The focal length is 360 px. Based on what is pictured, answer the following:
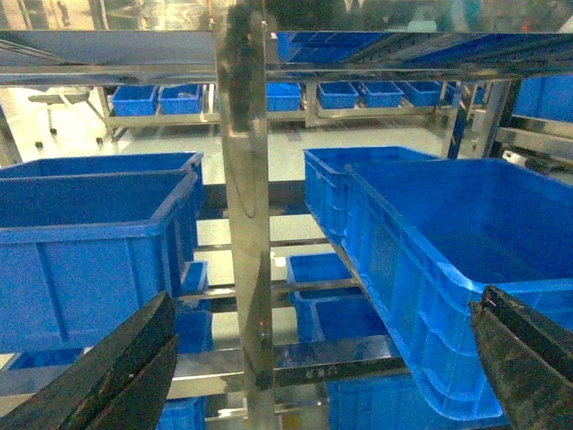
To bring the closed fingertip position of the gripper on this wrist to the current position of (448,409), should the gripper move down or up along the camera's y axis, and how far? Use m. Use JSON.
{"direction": "down", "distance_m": 0.168}

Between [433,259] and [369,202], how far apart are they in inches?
8.71

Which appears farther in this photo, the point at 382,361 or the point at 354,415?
the point at 354,415

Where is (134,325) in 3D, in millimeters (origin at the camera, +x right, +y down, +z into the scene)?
(-37, 24, 83)

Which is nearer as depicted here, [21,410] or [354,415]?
[21,410]

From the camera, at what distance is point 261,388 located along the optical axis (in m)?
0.462

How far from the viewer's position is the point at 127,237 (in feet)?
1.395

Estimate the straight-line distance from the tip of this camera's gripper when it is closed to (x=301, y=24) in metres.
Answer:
0.235

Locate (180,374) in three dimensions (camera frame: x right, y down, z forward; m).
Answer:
(-0.141, 0.189, 0.448)

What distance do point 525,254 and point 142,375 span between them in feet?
2.405

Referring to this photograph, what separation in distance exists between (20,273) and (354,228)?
489 mm

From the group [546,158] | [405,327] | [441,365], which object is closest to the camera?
[441,365]

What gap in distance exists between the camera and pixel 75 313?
0.454 m

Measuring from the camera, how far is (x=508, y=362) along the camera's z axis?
0.084 metres

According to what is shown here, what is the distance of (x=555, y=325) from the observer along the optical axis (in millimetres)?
82

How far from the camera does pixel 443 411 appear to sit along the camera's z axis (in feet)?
1.207

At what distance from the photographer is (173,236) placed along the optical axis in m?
0.522

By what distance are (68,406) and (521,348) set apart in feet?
0.300

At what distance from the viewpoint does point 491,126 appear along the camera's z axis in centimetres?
105.6

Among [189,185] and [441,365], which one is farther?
[189,185]

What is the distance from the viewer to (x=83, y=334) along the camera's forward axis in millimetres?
465

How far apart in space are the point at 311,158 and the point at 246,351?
62.3cm

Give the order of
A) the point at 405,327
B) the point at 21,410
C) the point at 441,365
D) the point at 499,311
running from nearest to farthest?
the point at 21,410 < the point at 499,311 < the point at 441,365 < the point at 405,327

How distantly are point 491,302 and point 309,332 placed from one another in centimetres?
98.7

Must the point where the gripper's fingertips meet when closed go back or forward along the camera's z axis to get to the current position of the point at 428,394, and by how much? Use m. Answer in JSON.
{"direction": "forward", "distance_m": 0.282}

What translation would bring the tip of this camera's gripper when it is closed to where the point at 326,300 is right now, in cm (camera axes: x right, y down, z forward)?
(8.3, 19.6, 92.5)

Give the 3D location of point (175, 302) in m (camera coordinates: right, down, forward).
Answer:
(-0.174, 0.116, 0.533)
